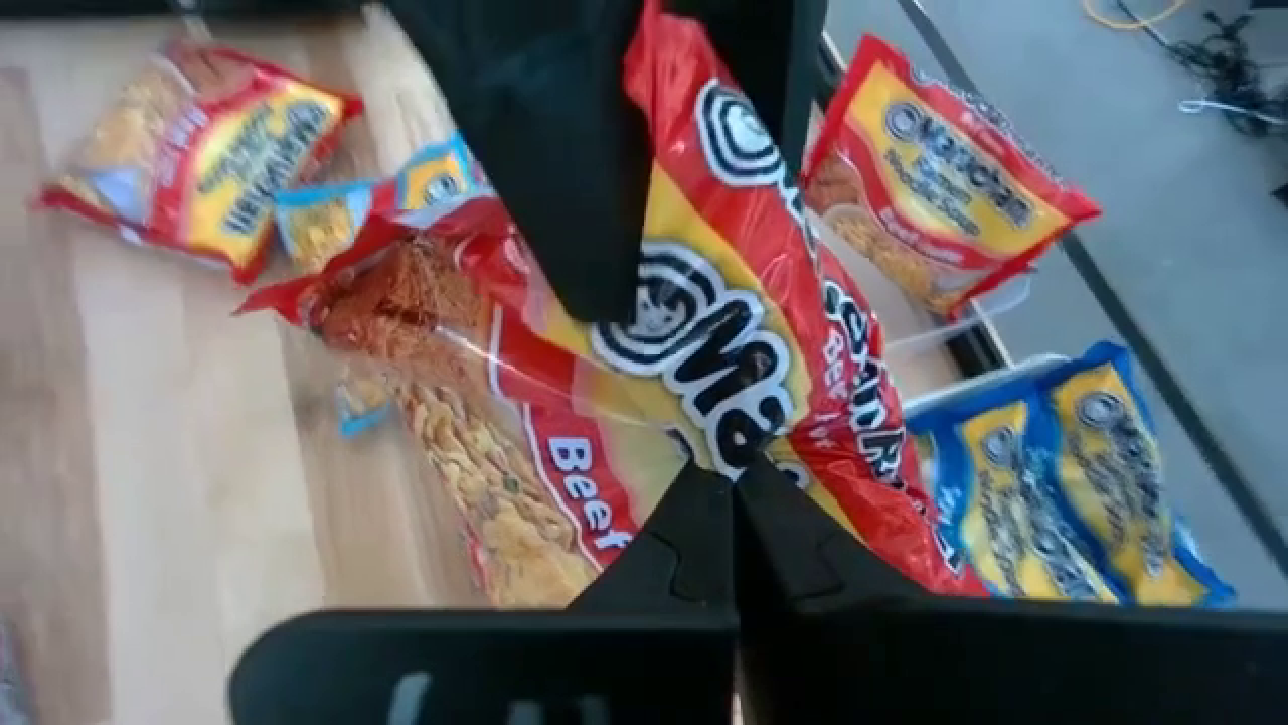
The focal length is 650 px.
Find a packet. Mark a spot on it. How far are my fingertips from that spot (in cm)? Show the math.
Where the fingertips would meet: pixel (712, 478), depth: about 10.9 cm
Packet: pixel (932, 188), depth: about 36.1 cm
Ahead = object depth - fingertip depth = 36.1 - 10.9 = 25.2 cm
Right of the fingertips: about 14.8 cm
Down from the fingertips: about -11.9 cm
Straight-line distance = sqrt(ahead^2 + right^2 + down^2) = sqrt(25.2^2 + 14.8^2 + (-11.9)^2) = 31.6 cm
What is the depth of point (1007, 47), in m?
1.99
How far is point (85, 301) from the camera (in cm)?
33.5
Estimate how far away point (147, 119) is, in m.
0.35
